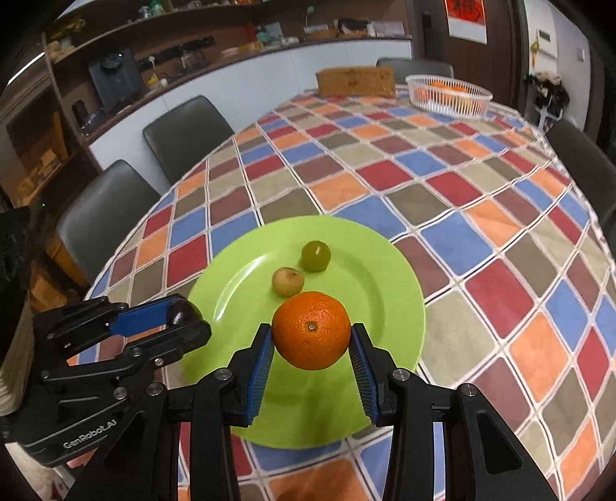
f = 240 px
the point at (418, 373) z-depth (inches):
6.0
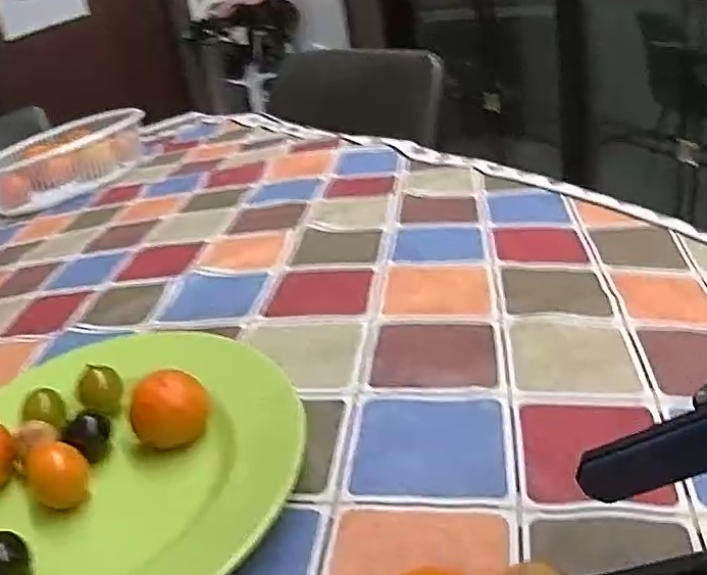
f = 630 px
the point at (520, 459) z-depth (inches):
10.4
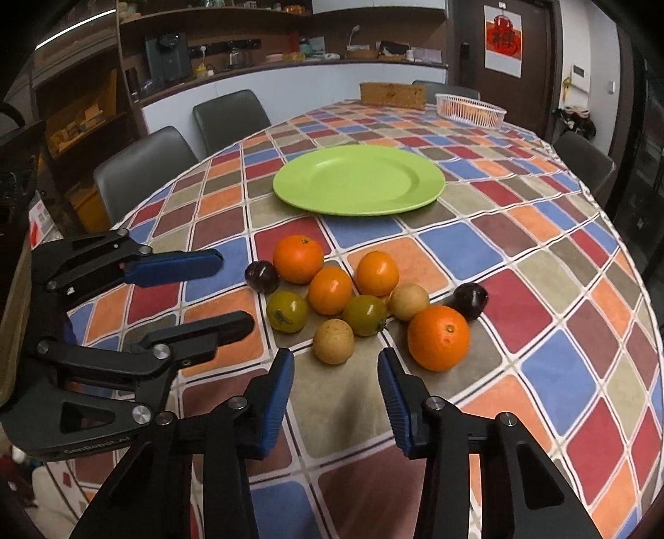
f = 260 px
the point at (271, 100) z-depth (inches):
45.4
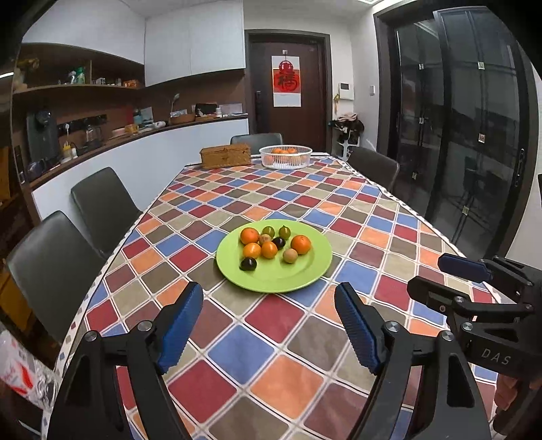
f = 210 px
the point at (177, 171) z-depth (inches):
76.6
